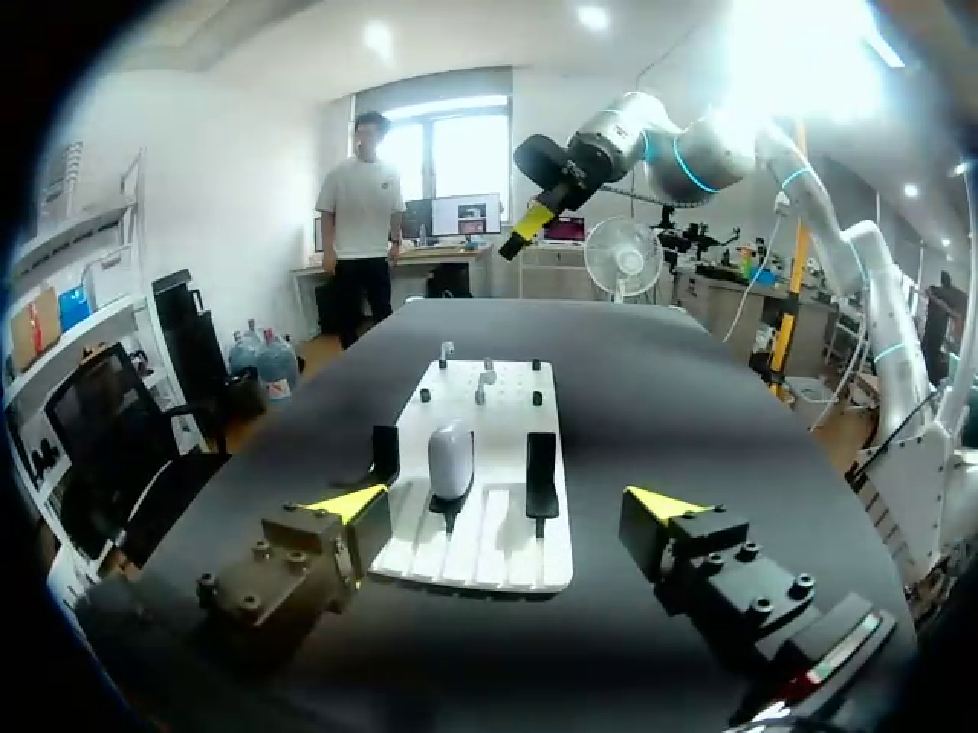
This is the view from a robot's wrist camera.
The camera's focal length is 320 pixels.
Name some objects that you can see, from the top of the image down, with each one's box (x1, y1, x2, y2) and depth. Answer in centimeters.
- computer monitor: [431, 194, 501, 237]; 233.6 cm
- computer monitor: [402, 199, 432, 240]; 235.7 cm
- white electric fan: [584, 217, 663, 302]; 104.3 cm
- computer monitor: [542, 217, 587, 243]; 254.1 cm
- clear blue water jug: [257, 328, 300, 406]; 161.2 cm
- white perforated board: [370, 360, 573, 594]; 18.3 cm
- white plastic computer mouse: [428, 420, 474, 501]; 18.8 cm
- black plastic bracket: [335, 426, 400, 489]; 22.9 cm
- black plastic bracket: [526, 432, 559, 538]; 19.1 cm
- black plastic bracket: [429, 432, 475, 534]; 18.3 cm

